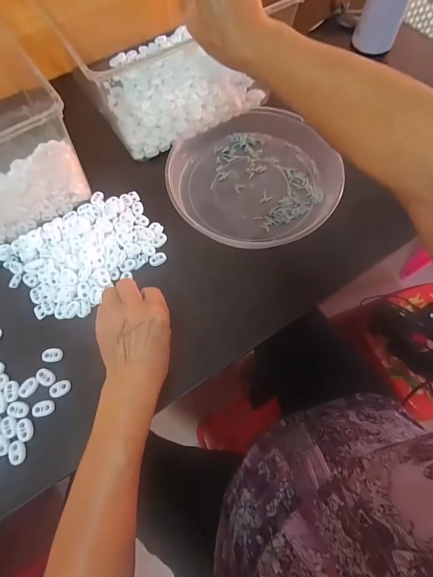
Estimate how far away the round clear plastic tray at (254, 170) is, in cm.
41.6
